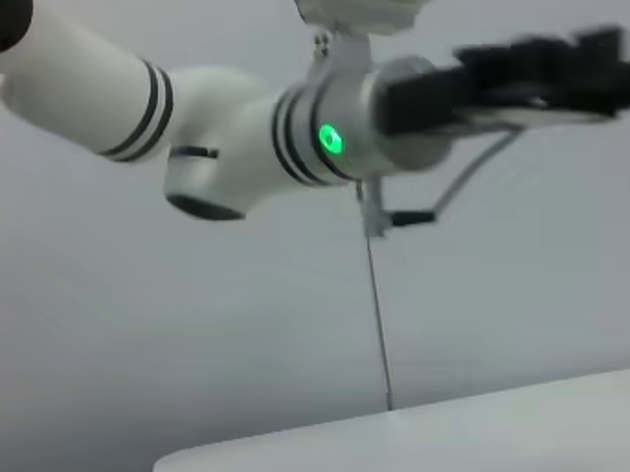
- Estimate how far from the lens the spot at (68, 353) is.
- Roughly 85.5 cm
- Estimate how far from the lens the spot at (406, 353) is.
- Roughly 88.9 cm
- Estimate how far from the lens the spot at (21, 421) is.
- Roughly 85.7 cm
- Estimate how far from the lens the spot at (274, 377) is.
- Roughly 87.7 cm
- Estimate how far from the lens the spot at (56, 157) is.
- Roughly 83.6 cm
- Estimate how far from the lens the spot at (33, 333) is.
- Roughly 85.0 cm
- how far away is the spot at (300, 202) from the camera in this shot
- Roughly 86.1 cm
